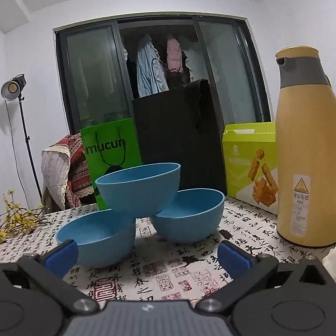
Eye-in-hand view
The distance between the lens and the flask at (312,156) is 25.6 centimeters.
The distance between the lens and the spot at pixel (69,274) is 31.7 centimeters.
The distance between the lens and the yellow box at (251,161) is 46.5 centimeters.
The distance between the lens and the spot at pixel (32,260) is 7.1 centimeters.
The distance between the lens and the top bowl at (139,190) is 30.7 centimeters.
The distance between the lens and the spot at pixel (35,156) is 169.6 centimeters.
